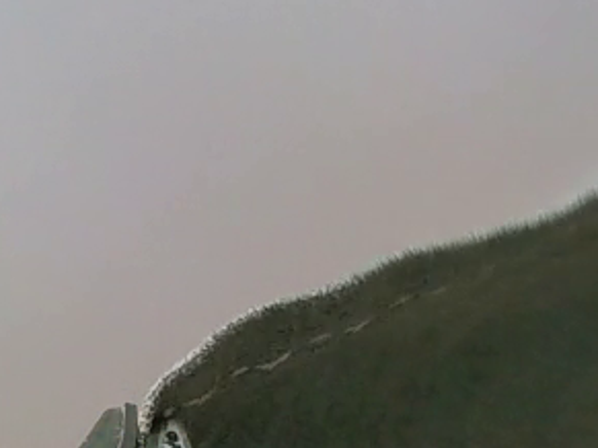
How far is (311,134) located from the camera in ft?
2.65

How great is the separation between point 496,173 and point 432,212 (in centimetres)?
9.5

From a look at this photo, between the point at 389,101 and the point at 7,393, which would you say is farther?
the point at 389,101

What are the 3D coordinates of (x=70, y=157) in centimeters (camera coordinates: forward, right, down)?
(68.7, -19.9, -5.8)

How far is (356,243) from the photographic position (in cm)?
86.1

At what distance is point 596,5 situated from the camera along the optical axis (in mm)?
977

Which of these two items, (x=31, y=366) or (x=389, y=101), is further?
(x=389, y=101)

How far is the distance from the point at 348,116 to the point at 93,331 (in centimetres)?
33.1

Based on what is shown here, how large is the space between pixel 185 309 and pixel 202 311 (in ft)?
0.06

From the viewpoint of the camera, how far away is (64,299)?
0.70 metres

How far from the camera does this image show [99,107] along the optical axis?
2.275 feet

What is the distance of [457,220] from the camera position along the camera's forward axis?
92.9cm

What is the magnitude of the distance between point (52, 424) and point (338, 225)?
13.79 inches

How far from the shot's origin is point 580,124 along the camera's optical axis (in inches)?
39.50

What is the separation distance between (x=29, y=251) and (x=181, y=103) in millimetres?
191

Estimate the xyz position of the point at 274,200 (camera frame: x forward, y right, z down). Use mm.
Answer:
(799, -26, -22)

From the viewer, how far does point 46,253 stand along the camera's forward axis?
689 mm

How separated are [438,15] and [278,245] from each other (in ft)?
0.94

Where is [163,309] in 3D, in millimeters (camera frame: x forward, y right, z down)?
(756, -130, 82)

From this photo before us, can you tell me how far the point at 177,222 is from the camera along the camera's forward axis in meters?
0.75
